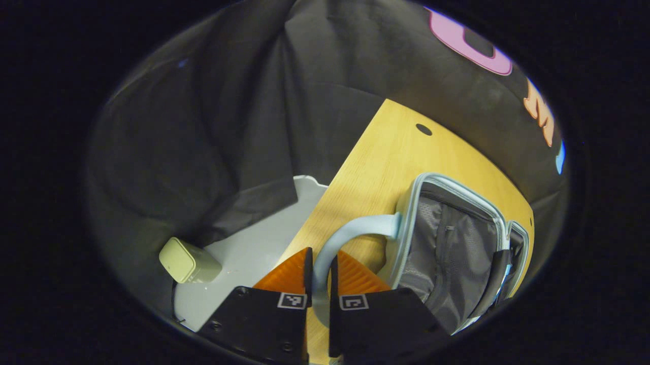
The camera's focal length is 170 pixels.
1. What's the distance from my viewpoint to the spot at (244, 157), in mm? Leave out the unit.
553
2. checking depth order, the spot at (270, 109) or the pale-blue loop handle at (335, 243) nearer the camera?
pale-blue loop handle at (335, 243)
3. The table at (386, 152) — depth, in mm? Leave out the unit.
303
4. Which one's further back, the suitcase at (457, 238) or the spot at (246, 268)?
spot at (246, 268)
